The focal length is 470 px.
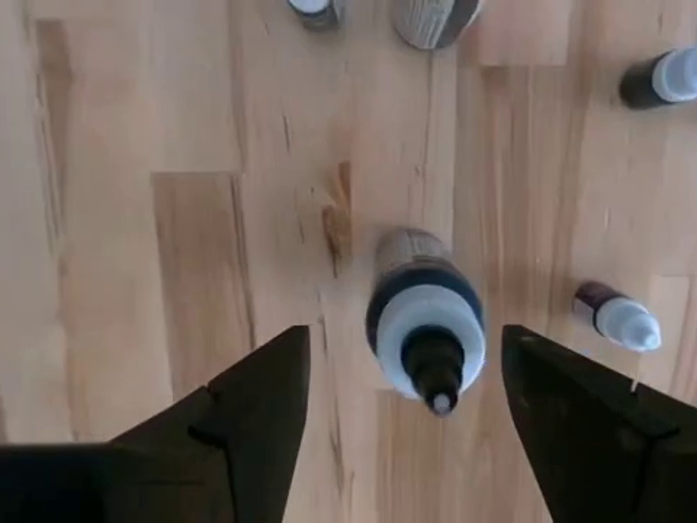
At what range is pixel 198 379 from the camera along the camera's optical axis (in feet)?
0.76

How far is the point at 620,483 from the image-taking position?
2.46 inches

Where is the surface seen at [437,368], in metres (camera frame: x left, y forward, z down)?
(-0.020, 0.103, 0.023)

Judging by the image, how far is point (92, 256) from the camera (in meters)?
0.22

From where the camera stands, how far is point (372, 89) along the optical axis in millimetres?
197

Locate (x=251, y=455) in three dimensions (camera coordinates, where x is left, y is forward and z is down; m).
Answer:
(0.014, 0.067, 0.028)

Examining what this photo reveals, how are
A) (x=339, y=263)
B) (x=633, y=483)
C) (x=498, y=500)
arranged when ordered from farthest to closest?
(x=498, y=500) → (x=339, y=263) → (x=633, y=483)

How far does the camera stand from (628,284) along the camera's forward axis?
206 millimetres

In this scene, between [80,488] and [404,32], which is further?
[404,32]

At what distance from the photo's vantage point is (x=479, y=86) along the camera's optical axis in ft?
0.64

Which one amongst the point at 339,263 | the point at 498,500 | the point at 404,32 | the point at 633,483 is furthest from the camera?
the point at 498,500

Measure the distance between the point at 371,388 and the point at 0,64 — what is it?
0.22m

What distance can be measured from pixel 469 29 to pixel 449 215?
0.250ft

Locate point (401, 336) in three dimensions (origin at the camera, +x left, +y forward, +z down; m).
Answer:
(-0.013, 0.115, 0.018)

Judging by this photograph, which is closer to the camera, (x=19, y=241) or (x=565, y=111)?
(x=565, y=111)

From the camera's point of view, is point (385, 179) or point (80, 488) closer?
point (80, 488)

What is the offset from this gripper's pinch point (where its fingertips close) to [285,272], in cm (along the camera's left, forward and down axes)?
(4.3, 10.9, -1.4)

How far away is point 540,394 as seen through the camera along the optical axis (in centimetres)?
8.4

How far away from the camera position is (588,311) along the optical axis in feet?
0.65

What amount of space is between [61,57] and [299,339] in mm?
186

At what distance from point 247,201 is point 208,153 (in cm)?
2.7

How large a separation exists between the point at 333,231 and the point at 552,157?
0.10 metres

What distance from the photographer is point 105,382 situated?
23.6 centimetres

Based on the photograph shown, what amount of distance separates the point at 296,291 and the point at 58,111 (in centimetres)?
13.0

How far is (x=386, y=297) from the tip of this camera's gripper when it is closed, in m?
0.02

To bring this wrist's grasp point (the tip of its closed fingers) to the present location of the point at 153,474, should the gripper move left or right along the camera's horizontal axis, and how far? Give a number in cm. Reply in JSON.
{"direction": "left", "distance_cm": 3.2}

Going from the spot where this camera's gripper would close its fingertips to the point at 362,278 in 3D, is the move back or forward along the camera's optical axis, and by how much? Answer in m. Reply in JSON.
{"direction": "forward", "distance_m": 0.106}
